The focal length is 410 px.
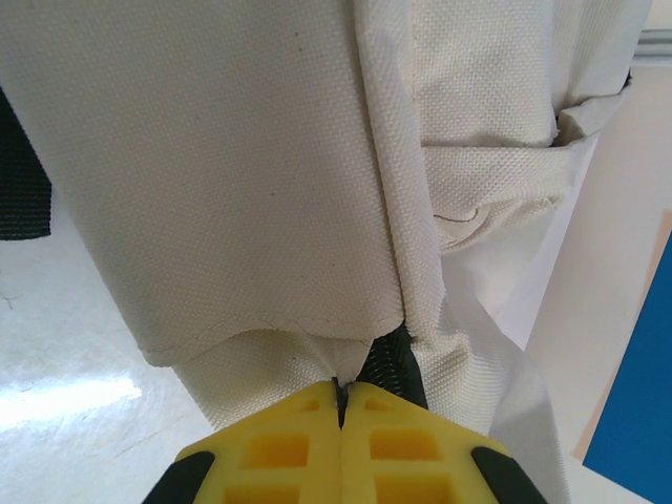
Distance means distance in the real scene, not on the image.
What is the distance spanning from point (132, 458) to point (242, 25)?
0.150m

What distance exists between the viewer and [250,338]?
0.324 ft

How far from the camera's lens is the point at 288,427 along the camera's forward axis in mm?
71

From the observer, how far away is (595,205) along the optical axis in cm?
65.2

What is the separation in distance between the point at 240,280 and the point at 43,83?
0.166ft

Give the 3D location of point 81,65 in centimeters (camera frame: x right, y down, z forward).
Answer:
(-4.5, -3.2, 7.1)

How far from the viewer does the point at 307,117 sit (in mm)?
76

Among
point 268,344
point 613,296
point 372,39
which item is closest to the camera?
point 372,39

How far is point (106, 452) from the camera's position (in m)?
0.140

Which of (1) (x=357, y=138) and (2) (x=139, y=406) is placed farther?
(2) (x=139, y=406)

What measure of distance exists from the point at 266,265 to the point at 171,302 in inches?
0.87

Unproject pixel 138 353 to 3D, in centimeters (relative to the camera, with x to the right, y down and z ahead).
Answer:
(-6.7, 3.5, 13.9)

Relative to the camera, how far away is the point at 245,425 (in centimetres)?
7.1

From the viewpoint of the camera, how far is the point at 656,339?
59.9cm

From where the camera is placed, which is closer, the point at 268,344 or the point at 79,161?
the point at 79,161

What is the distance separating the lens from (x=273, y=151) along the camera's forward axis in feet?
0.265

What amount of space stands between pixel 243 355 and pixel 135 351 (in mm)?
60

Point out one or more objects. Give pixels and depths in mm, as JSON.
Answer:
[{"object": "black zipper", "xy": [394, 362], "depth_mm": 92}]
